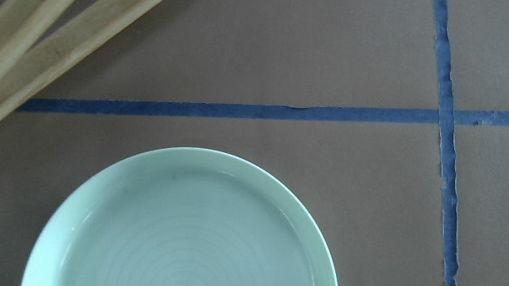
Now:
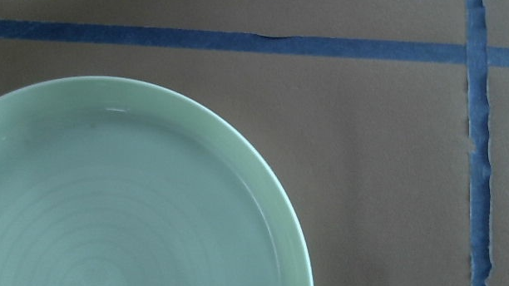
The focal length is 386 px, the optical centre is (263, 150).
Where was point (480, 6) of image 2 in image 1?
[448, 80]
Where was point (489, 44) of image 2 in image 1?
[455, 108]
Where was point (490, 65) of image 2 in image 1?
[456, 123]
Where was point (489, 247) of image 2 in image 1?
[456, 253]
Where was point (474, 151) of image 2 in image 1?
[445, 187]
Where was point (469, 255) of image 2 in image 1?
[442, 260]
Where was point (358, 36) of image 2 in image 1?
[361, 105]
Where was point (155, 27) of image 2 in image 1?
[214, 103]
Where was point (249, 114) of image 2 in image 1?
[285, 165]
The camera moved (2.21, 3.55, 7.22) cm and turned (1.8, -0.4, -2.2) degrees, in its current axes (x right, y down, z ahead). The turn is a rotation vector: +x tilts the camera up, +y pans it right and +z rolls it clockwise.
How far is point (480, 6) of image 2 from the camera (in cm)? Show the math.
Match in image 1: (448, 80)
Lens distortion: small
Corrected for the turn = (448, 80) rotated by (-1.8, 0.4, 2.2) degrees = (453, 99)
Disparity in y = 99 - 6 = 93 px
Pixels from centre = 99 - 150 = -51 px
Depth = (focal length * move down - pixels from centre * move ahead) / disparity = (386 * 3.55 - (-51) * 7.22) / 93 = (1370.3 - (-368.22)) / 93 = 1738.52 / 93 = 18.7 cm
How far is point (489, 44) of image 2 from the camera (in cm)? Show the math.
Match in image 1: (455, 108)
Lens distortion: small
Corrected for the turn = (455, 108) rotated by (-1.8, 0.4, 2.2) degrees = (459, 128)
Disparity in y = 128 - 44 = 84 px
Pixels from centre = 128 - 150 = -22 px
Depth = (focal length * move down - pixels from centre * move ahead) / disparity = (386 * 3.55 - (-22) * 7.22) / 84 = (1370.3 - (-158.84)) / 84 = 1529.14 / 84 = 18.2 cm
